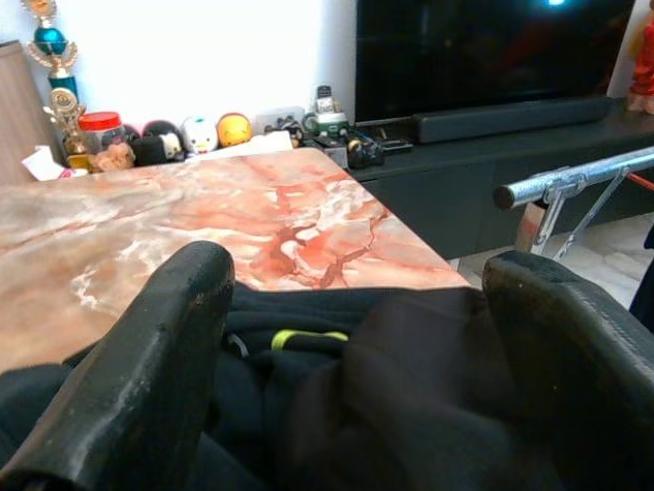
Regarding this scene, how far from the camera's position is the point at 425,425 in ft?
0.363

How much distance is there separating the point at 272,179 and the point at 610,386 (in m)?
0.545

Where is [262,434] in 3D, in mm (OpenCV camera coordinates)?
(-27, 78, 173)

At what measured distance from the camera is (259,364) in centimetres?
19.7

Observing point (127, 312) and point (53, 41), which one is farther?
point (53, 41)

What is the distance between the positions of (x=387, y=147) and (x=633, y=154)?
803 millimetres

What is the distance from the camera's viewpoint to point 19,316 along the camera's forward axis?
13.14 inches

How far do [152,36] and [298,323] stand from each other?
3.593ft

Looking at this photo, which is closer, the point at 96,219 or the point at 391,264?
the point at 391,264

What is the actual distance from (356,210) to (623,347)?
0.432 meters

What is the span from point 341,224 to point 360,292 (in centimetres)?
21.7

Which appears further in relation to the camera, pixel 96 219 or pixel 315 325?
pixel 96 219

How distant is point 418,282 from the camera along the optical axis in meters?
0.363

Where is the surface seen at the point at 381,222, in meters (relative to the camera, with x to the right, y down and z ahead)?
(0.060, -0.025, 0.461)

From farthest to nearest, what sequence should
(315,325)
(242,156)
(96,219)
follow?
(242,156), (96,219), (315,325)

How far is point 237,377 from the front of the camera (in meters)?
0.192

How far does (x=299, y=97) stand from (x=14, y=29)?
699 millimetres

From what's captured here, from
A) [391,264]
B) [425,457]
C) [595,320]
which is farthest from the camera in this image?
[391,264]

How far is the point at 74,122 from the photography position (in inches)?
38.39

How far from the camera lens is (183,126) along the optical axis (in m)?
1.127

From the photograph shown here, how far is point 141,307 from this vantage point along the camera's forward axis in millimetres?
70

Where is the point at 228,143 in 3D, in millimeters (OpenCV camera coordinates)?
(-270, -280, 1151)

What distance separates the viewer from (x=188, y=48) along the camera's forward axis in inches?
43.09
